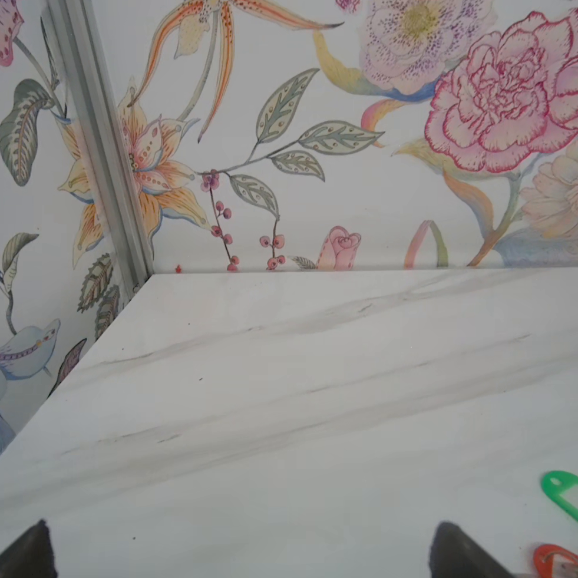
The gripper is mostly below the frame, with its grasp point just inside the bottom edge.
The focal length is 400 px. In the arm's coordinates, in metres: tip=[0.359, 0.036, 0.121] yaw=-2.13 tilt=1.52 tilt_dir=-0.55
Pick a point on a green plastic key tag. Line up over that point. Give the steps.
Green plastic key tag: at (569, 490)
Spot straight below the gripper: below the image
Gap right in the image: about 0.171 m
Gap up in the image: about 0.088 m
Image right, in the arm's axes = (cos(yaw), sin(yaw)) = (cos(-2.13), sin(-2.13)) = (-0.531, -0.848)
Image up, in the arm's axes = (-sin(yaw), cos(yaw)) = (0.848, -0.531)
Move = gap right * image right + gap up * image up = 0.171 * (-0.531, -0.848) + 0.088 * (0.848, -0.531) = (-0.016, -0.192) m
Goal = tip + move = (0.359, 0.036) + (-0.016, -0.192) = (0.343, -0.156) m
Length of the move = sqrt((-0.016)^2 + (-0.192)^2) = 0.193 m
Already lined up (within 0.02 m)? 0.193 >= 0.02, so no
